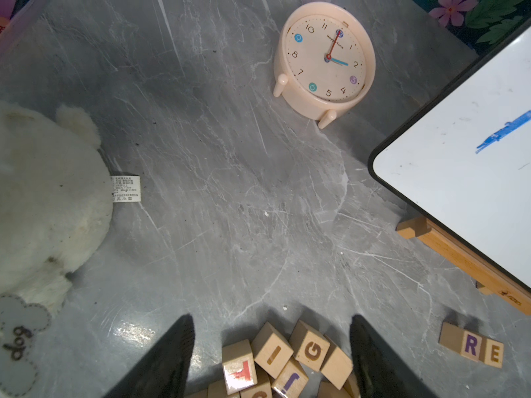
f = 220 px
Direction check: does moving the small cream clock to the wooden stand seen at 419,228 mean going left or right in the image?
A: right
B: left
A
Up or down: where is the small cream clock in the image relative to the white plush dog?
A: up
B: down
A
Toward which side of the frame must the white plush dog be moved to get to the small cream clock? Select left or right.
A: left
B: right
B
Camera-relative depth: does the white plush dog move closer or farther to get to the wooden stand seen at 419,228?
A: farther
B: closer
A
Is the small cream clock too wide to fit between gripper fingers that open to 5.8 centimeters?
A: No
B: Yes
B
Imagine the robot picked up the white plush dog and placed it at the small cream clock. Would it have moved the object closer to the camera or farther from the camera?
A: closer
B: farther
B
On screen, is the wooden stand seen at 419,228 positioned down or up compared with the small cream clock?
A: up
B: down
B
